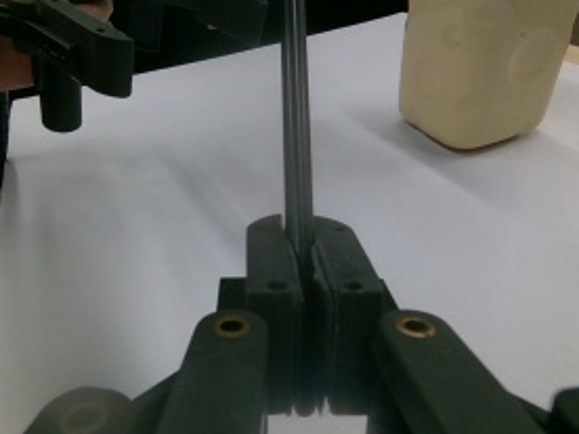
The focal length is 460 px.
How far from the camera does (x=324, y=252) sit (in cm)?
9.1

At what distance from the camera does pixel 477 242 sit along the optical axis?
0.253 m

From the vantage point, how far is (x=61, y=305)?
0.765 feet

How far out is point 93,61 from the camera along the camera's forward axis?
6.38 inches

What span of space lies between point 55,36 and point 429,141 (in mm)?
257

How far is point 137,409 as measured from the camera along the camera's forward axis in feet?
0.182

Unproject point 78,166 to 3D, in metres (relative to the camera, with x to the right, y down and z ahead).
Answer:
(-0.168, -0.040, 0.351)

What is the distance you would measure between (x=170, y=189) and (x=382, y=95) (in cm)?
21.1

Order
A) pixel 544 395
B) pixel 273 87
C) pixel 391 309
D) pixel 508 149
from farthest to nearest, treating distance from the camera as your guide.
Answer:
1. pixel 273 87
2. pixel 508 149
3. pixel 544 395
4. pixel 391 309

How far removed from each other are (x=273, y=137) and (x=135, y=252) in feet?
0.505

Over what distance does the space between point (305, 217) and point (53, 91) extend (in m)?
0.223

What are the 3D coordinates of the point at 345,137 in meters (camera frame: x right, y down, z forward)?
(0.042, -0.061, 0.357)

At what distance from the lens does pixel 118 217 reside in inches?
11.54

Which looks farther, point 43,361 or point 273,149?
point 273,149

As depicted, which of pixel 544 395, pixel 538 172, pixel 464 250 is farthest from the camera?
pixel 538 172

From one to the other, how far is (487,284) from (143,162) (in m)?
0.253

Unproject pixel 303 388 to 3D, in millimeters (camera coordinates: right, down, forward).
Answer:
(2, 31, 81)

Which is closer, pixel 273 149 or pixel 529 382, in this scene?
pixel 529 382

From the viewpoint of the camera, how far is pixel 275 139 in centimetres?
36.3

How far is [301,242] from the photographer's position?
0.317 feet

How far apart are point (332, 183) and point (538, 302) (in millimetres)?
139

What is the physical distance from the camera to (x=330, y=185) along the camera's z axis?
0.306 meters

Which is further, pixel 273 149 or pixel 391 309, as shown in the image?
pixel 273 149
